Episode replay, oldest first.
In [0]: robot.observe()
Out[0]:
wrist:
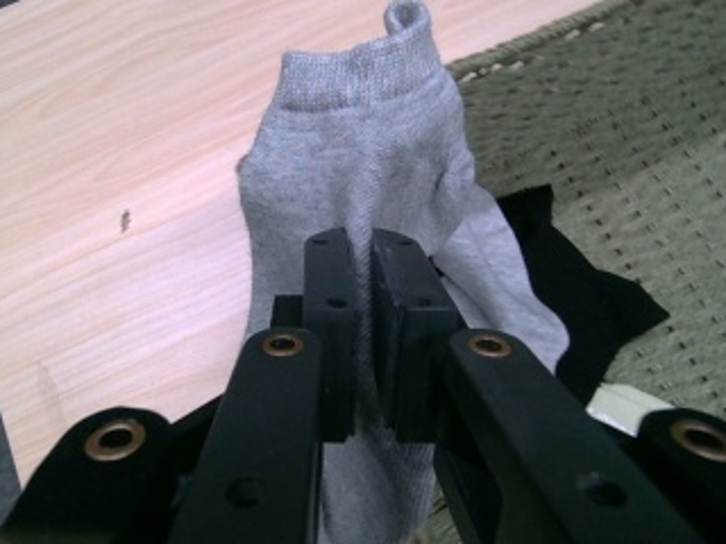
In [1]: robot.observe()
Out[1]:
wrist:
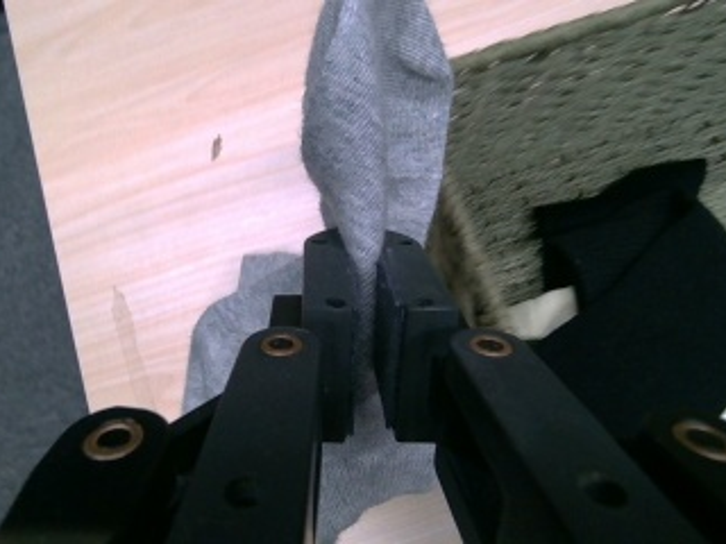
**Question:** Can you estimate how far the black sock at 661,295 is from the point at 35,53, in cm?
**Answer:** 39.9 cm

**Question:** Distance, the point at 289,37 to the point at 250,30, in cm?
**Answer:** 2.6 cm

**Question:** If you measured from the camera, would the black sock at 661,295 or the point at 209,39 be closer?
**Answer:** the black sock at 661,295

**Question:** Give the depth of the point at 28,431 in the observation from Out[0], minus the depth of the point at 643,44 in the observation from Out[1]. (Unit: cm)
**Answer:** 7.6 cm

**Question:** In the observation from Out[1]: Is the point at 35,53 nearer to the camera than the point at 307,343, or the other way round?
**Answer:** the point at 307,343

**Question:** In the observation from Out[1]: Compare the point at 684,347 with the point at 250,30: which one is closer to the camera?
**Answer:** the point at 684,347

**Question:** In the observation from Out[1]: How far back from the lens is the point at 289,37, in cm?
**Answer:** 31.3 cm

